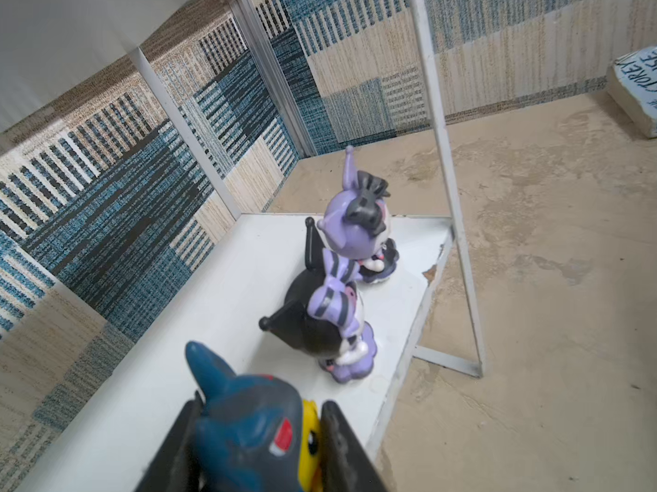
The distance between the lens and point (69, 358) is 14in.
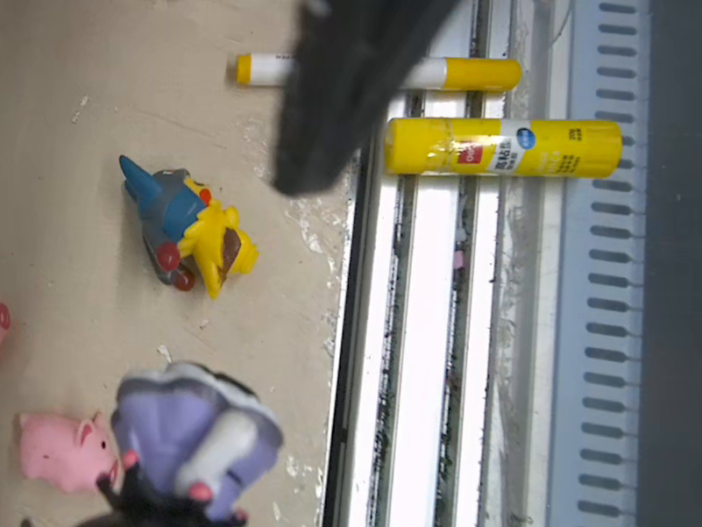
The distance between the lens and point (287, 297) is 12in.
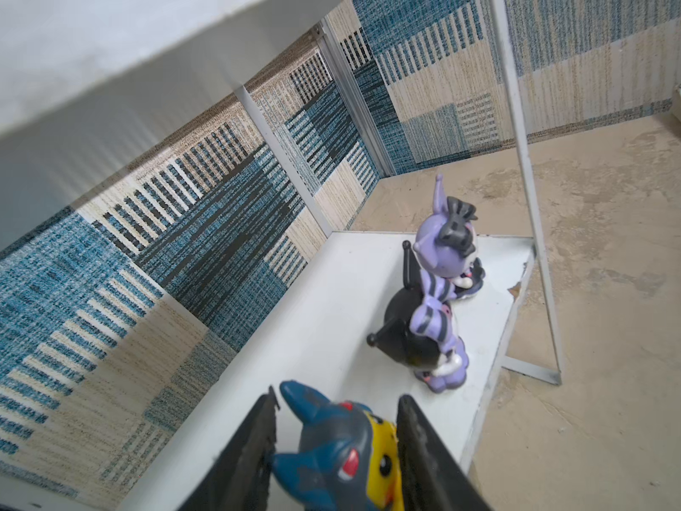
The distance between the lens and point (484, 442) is 10in.
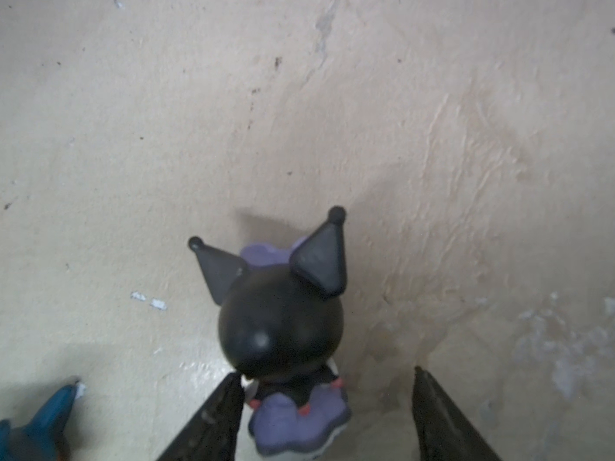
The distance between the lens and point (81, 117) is 5in.
